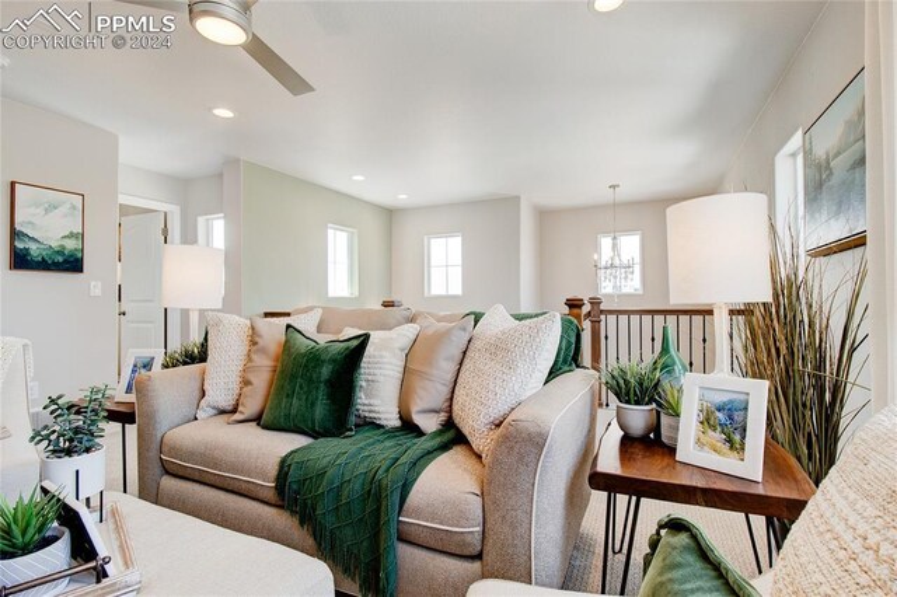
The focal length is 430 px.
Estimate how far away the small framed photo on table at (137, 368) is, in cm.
217.4
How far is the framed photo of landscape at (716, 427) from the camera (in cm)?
117.4
